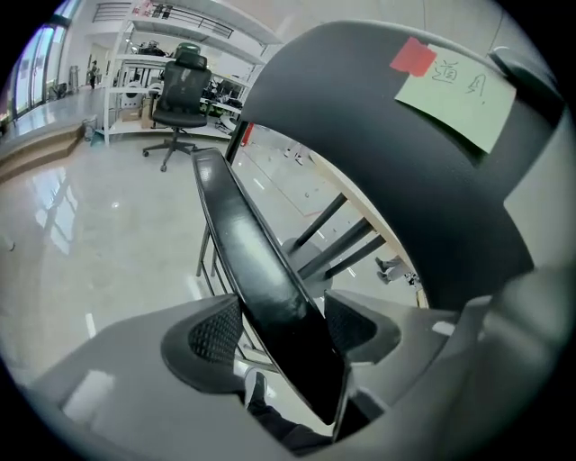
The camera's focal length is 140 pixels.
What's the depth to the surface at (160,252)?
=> About 615mm.
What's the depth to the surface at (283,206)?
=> About 1582mm.
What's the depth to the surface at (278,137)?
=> About 3150mm.
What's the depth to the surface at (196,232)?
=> About 827mm.
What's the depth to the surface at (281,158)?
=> About 2804mm.
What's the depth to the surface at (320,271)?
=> About 1161mm.
